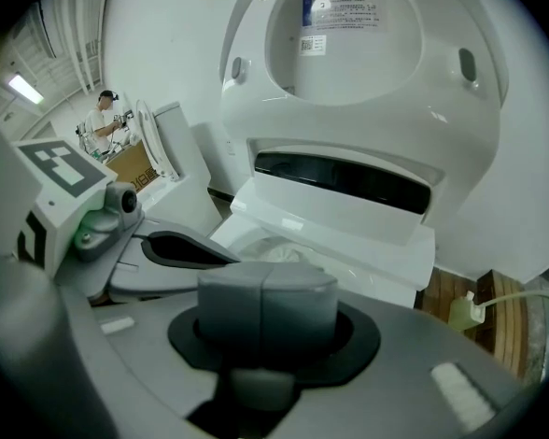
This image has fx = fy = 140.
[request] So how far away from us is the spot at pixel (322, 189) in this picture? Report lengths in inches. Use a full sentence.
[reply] The distance between the lens and the spot at pixel (322, 189) is 7.7 in.
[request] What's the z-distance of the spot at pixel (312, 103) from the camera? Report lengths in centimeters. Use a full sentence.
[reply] In camera coordinates, the spot at pixel (312, 103) has a depth of 13.3 cm.
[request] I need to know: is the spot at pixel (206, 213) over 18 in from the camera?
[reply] Yes
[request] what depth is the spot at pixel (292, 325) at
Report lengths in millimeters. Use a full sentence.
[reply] The distance from the camera to the spot at pixel (292, 325) is 56 mm.
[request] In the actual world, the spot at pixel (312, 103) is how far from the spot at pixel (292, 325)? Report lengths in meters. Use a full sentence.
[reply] From the spot at pixel (312, 103) to the spot at pixel (292, 325) it is 0.203 m.
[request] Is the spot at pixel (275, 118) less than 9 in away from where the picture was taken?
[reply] Yes
